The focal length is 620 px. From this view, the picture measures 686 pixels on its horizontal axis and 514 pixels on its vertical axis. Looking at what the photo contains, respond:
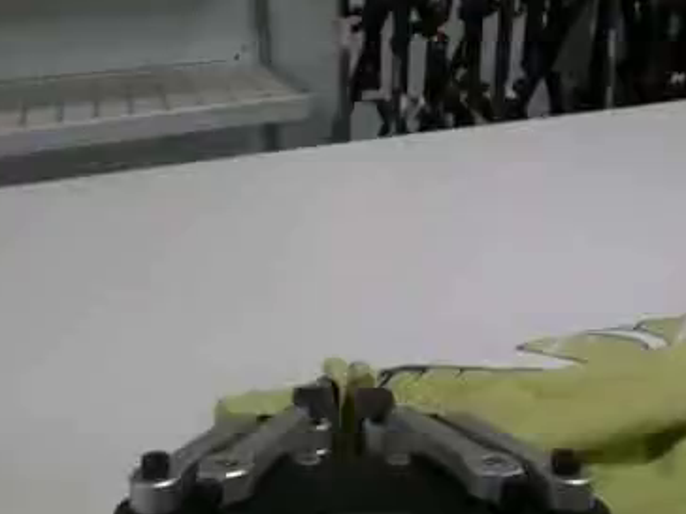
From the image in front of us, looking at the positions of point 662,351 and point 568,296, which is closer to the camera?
point 662,351

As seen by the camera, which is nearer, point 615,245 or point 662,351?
point 662,351

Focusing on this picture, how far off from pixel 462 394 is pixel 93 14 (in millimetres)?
1218

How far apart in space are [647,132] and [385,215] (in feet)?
1.171

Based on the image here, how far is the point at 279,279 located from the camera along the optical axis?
388mm

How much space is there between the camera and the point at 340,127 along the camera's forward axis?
1018mm

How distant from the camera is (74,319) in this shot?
1.133 ft

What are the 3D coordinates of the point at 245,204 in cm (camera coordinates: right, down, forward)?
(-7.8, -4.2, 49.4)

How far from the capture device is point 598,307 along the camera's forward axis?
0.361m

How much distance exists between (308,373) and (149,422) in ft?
0.254

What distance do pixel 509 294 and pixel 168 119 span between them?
0.757m

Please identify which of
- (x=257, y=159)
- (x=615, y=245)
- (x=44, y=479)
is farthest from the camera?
(x=257, y=159)

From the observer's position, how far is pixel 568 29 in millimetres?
1521

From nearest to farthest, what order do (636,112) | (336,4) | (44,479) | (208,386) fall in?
(44,479) → (208,386) → (636,112) → (336,4)

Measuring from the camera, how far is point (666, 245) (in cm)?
42.9

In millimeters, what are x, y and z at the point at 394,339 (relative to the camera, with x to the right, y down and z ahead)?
(27, 43, 331)

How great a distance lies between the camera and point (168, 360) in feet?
1.026

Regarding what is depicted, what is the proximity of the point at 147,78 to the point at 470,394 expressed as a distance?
1.135 metres

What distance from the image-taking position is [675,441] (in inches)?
10.04

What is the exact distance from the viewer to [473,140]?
0.642 metres

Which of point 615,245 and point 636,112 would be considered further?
point 636,112

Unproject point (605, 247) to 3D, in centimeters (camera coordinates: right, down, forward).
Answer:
(17.5, -0.6, 42.6)

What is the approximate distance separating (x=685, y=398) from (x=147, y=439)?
8.84 inches
